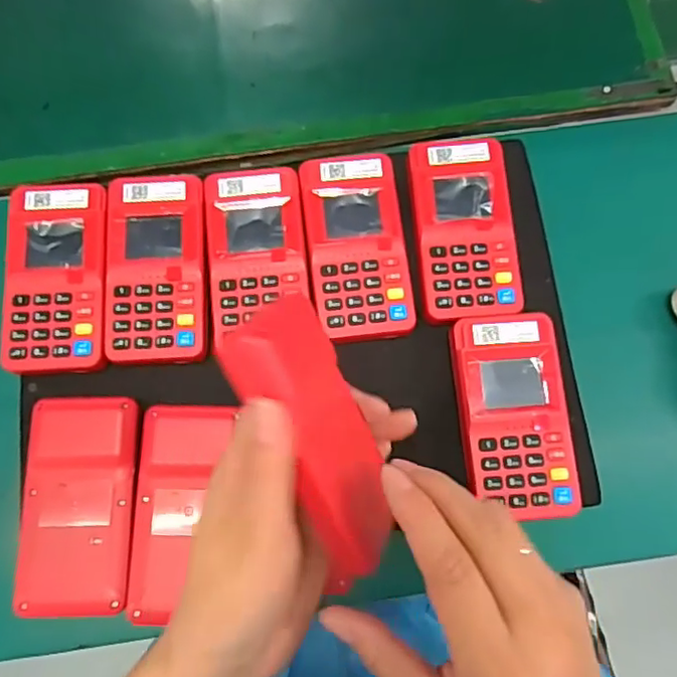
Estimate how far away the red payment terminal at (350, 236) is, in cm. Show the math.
Edges: (344, 156), (368, 339)
Physical size ≈ 12.0 cm
Apparent size = √((368 - 344)² + (339 - 156)²) = 185 px
Focal length ≈ 600 px
Depth = focal length × physical size / apparent size = 600 × 12.0 / 185 = 38.9 cm
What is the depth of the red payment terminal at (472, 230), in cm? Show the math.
Edges: (453, 140), (476, 315)
Physical size ≈ 11.4 cm
Apparent size = √((476 - 453)² + (315 - 140)²) = 177 px
Depth = focal length × physical size / apparent size = 600 × 11.4 / 177 = 38.6 cm
